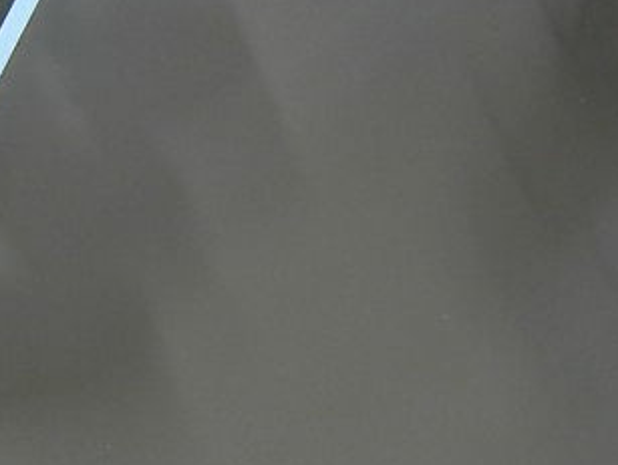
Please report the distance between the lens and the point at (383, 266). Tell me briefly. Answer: The estimated depth of the point at (383, 266) from the camera is 41.3cm.
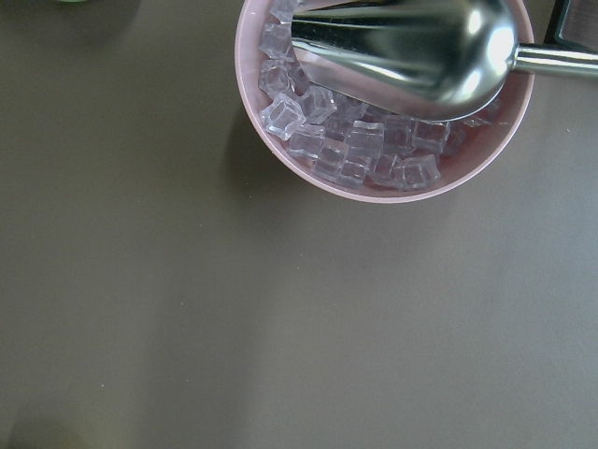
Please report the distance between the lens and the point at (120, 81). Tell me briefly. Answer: The estimated depth of the point at (120, 81) from the camera is 38.0cm.
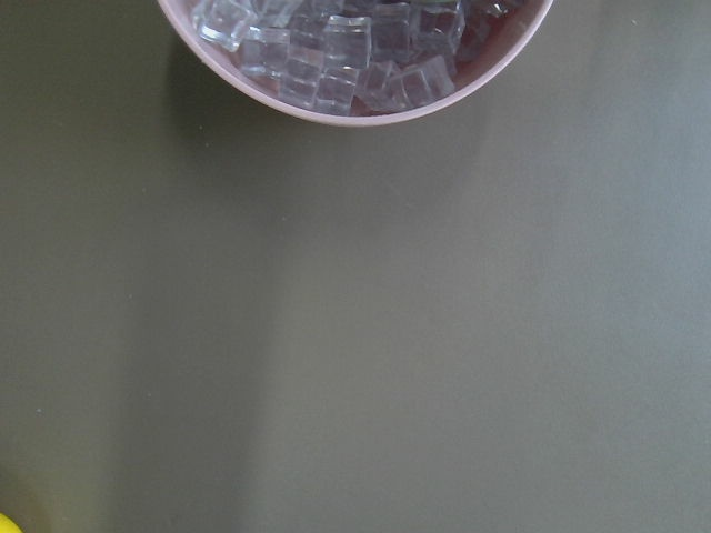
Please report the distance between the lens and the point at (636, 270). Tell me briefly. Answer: The estimated depth of the point at (636, 270) from the camera is 33.7cm.
